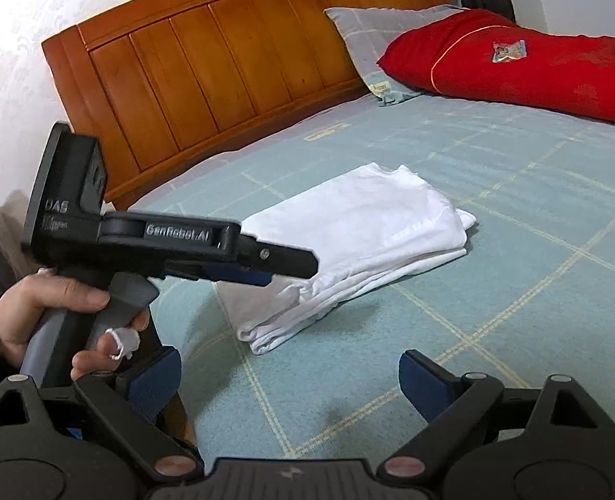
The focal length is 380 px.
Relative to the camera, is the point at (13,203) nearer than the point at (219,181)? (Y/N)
N.

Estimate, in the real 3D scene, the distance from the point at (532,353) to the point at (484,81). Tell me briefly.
Around 71.0 cm, point to point.

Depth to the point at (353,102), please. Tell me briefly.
Roughly 115.1 cm from the viewpoint.

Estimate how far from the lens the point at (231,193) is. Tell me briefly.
That's 67.6 cm.

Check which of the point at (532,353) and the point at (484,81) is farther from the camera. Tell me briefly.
The point at (484,81) lies farther out.

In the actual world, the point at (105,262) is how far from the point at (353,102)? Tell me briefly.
My estimate is 109.3 cm.

